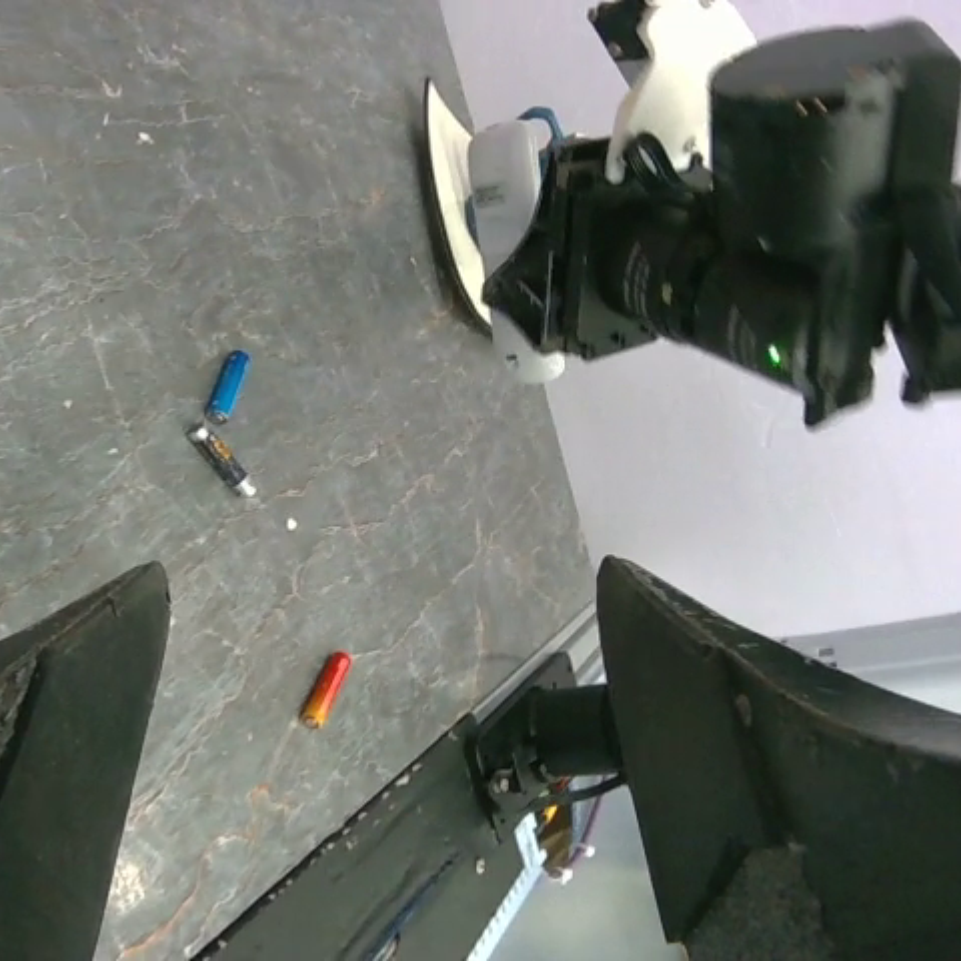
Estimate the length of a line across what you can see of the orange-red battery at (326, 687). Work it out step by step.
Actual span ≈ 4.1 cm
Endpoints: (310, 725), (341, 653)
Span in pixels = √((341 - 310)² + (725 - 653)²) = 78 px
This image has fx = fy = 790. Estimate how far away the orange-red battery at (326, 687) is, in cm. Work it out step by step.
Distance from the camera = focal length × actual span / span in pixels = 790 × 4.1 / 78 = 41.5 cm
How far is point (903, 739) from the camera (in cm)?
7.1
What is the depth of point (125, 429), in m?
0.33
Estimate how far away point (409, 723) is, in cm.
45.6
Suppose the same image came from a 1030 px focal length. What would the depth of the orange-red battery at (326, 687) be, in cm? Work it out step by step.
Distance from the camera = focal length × actual span / span in pixels = 1030 × 4.1 / 78 = 54.1 cm
